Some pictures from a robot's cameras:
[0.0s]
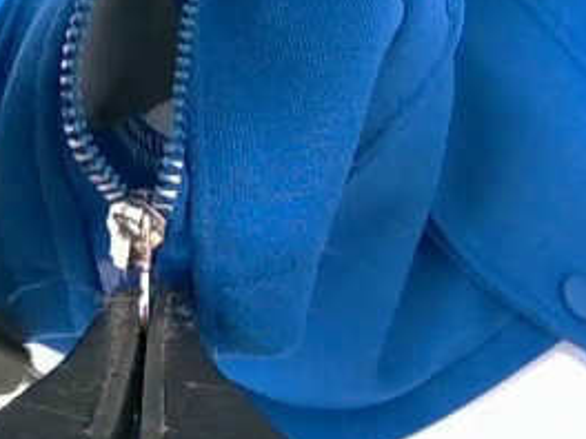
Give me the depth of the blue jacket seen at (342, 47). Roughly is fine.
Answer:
~17 cm
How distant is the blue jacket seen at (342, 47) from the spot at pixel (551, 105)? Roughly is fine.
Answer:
~12 cm
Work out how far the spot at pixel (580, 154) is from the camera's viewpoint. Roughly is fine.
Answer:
~28 cm
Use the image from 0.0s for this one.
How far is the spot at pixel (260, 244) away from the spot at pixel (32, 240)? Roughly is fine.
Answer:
~4 cm
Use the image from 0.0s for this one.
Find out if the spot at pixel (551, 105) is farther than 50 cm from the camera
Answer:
No
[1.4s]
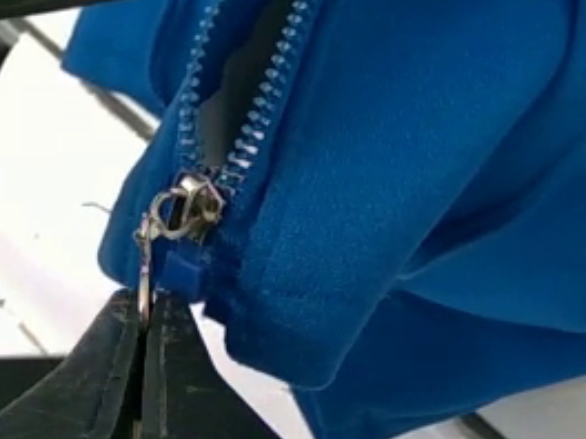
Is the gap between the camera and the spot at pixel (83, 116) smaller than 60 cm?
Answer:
Yes
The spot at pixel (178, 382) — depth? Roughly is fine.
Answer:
~10 cm
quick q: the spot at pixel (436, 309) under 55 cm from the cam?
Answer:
Yes
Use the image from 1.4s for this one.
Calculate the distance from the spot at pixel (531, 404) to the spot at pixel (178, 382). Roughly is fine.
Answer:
~28 cm
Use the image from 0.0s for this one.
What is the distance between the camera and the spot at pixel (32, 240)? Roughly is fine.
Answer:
~16 cm
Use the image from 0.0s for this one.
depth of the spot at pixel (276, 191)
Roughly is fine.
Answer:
~16 cm
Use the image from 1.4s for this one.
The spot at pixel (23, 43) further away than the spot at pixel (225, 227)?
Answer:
Yes
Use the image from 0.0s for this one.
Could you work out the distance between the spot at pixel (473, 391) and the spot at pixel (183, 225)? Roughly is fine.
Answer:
~19 cm
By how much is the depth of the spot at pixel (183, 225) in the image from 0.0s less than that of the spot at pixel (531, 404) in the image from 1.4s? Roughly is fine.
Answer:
20 cm
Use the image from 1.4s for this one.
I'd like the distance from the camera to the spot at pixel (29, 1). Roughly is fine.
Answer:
~13 cm
